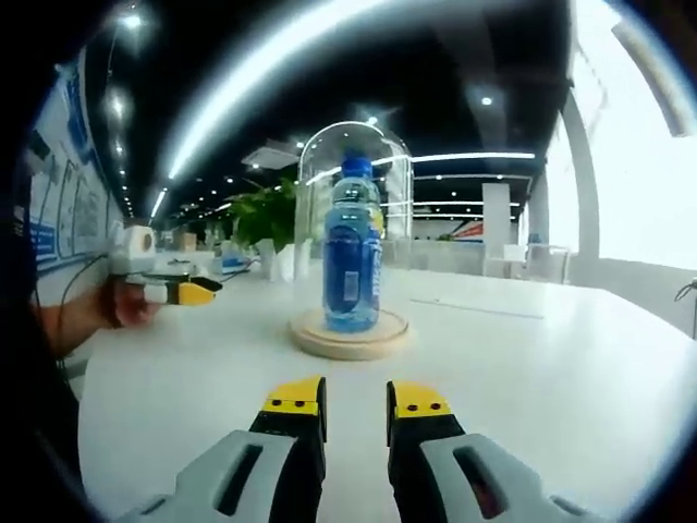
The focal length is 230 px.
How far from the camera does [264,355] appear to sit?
0.721ft

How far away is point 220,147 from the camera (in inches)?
122.96

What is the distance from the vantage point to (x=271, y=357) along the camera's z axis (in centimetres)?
21.7

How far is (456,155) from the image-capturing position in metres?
3.529

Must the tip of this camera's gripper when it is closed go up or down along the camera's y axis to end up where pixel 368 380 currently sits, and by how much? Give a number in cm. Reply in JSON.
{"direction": "down", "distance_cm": 4.4}

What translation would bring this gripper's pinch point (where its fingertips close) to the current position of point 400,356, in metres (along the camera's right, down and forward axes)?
(0.034, 0.041, 0.109)

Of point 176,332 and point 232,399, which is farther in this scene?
point 176,332

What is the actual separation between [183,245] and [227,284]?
3.572 meters

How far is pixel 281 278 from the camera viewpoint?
0.695 metres

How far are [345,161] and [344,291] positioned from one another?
0.155m

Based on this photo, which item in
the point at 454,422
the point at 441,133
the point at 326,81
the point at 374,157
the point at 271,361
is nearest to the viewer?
the point at 454,422

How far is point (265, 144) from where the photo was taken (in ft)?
10.809

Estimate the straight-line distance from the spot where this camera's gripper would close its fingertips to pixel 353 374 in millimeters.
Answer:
86

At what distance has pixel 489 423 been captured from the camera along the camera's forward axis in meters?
0.117

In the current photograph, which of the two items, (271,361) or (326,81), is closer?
(271,361)

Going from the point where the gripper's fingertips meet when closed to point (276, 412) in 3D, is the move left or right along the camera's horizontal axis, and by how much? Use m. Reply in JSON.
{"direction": "left", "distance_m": 0.042}

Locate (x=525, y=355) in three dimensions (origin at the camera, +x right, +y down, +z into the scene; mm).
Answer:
(200, 104, 208)

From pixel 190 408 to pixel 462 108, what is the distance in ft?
11.600

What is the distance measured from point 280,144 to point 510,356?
418.6 centimetres

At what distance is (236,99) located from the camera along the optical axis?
209.4 cm

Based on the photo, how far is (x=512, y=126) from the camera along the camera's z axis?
2.408 m

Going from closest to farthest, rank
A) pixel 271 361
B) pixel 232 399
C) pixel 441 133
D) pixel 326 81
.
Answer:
pixel 232 399 → pixel 271 361 → pixel 326 81 → pixel 441 133

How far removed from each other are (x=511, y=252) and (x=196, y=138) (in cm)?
530.0

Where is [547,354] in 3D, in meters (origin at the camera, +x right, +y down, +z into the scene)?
(0.234, 0.106, 0.199)

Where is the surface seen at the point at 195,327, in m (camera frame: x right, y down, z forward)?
(-0.233, 0.084, 0.262)

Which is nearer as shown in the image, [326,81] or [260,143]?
[326,81]

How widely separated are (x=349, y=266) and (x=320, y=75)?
9.278 feet
